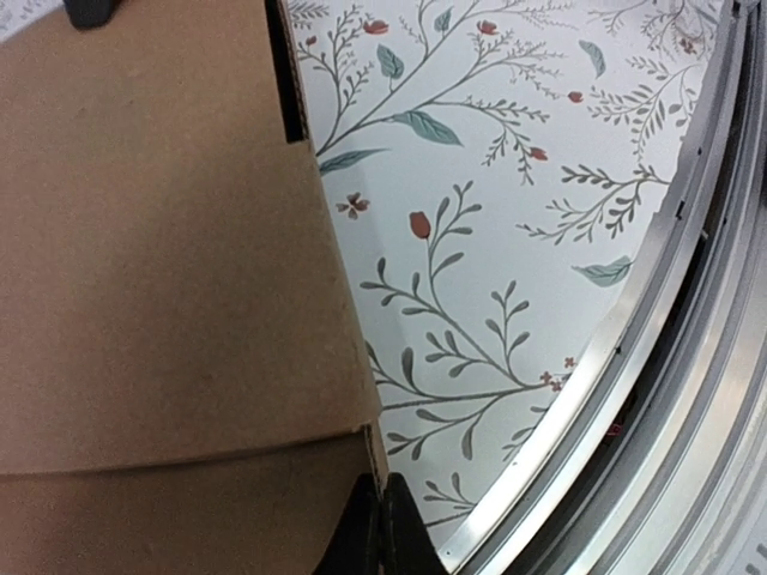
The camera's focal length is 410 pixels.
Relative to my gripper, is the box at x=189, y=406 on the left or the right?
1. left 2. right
1
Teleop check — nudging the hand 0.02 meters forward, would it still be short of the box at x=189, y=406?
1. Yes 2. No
2
